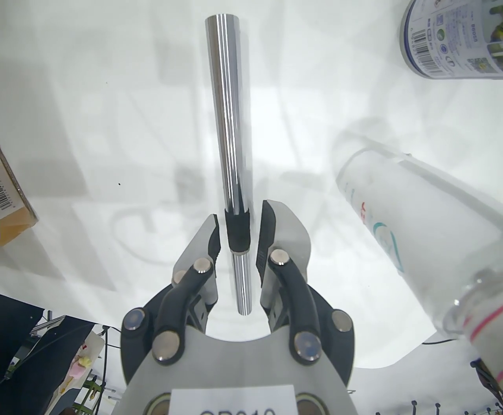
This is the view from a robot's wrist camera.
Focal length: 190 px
The shiny metal rod @ x=228, y=118, length end to end? Answer in cm.
21.8
What depth would a depth sensor at the camera report for the shiny metal rod @ x=228, y=118? Answer in cm.
9.8
From this vantage point, how far off is the white bottle @ x=393, y=220? Answer in cm.
6.8
